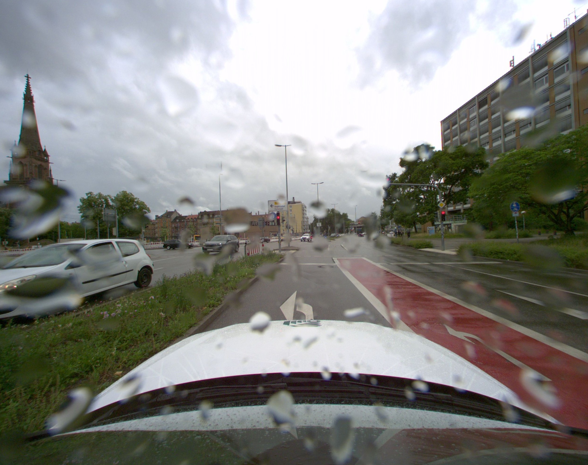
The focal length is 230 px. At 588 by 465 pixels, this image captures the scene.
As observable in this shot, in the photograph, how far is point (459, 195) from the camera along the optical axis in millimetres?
43552

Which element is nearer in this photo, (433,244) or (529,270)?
(529,270)

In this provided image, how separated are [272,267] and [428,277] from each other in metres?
6.21

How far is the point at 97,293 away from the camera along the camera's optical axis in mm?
5337

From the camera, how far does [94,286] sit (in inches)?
207

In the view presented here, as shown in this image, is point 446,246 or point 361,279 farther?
point 446,246

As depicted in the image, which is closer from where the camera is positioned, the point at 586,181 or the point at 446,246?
the point at 586,181

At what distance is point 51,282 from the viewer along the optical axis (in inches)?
187

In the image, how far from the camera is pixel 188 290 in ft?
14.0

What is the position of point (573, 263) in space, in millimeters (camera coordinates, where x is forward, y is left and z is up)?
(8287, -10482, -1129)

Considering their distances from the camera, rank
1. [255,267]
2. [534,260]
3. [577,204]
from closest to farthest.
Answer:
[255,267] → [534,260] → [577,204]

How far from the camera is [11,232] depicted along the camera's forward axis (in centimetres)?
7568

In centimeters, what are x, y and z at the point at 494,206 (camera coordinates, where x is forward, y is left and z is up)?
(1890, -1704, 213)

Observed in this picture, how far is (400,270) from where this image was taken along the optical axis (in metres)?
9.27

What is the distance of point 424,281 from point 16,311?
981 cm

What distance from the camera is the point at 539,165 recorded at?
1796cm

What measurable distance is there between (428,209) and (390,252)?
3277 centimetres

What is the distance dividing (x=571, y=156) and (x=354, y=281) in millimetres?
22696

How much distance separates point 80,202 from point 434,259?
107510 millimetres

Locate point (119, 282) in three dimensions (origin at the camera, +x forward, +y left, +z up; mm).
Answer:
(5924, 4452, -1278)

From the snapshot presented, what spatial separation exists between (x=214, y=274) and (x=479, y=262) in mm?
14373

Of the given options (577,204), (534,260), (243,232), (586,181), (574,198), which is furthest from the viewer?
(243,232)

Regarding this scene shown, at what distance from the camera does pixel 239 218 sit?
67.4 metres
